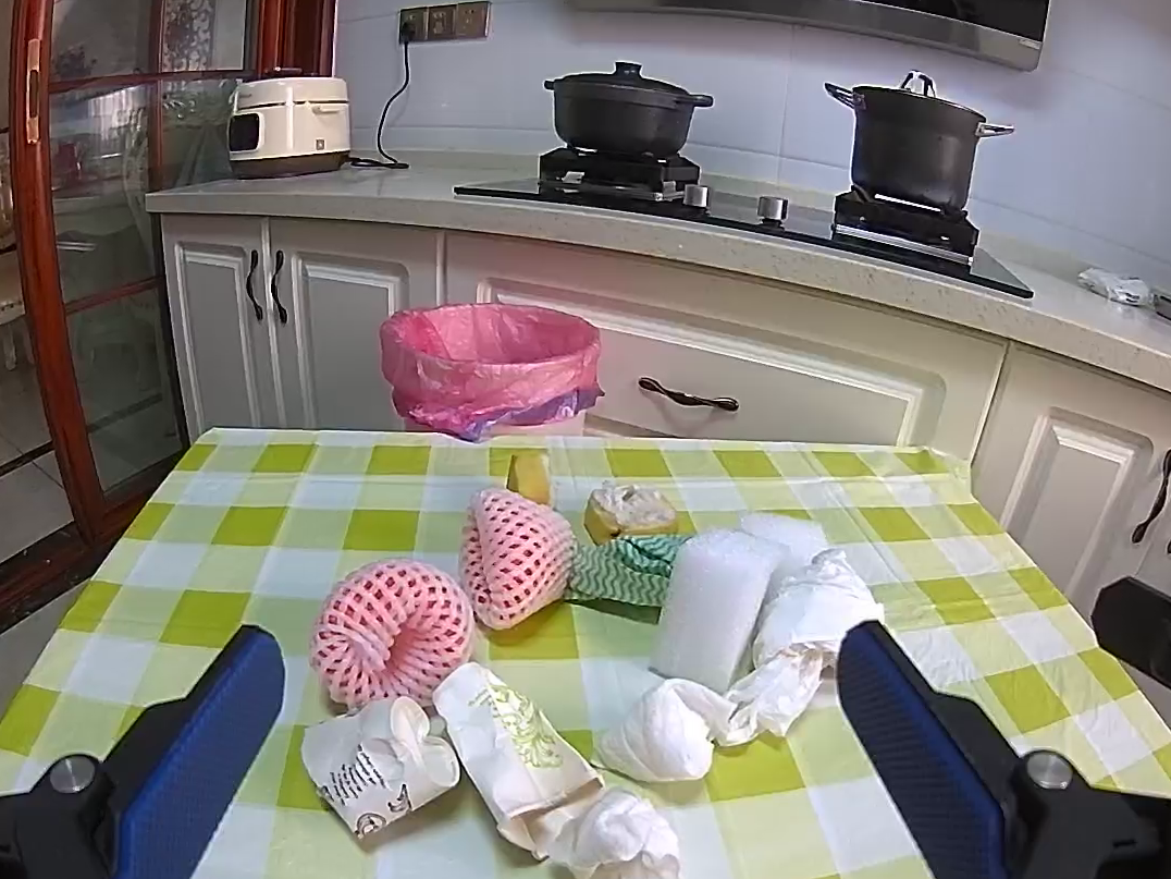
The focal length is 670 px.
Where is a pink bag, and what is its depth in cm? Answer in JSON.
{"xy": [469, 368], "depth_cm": 66.0}
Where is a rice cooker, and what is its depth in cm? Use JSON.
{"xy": [288, 122], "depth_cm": 122.7}
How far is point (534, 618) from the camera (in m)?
0.44
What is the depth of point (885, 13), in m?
0.89
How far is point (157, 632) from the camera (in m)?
0.39
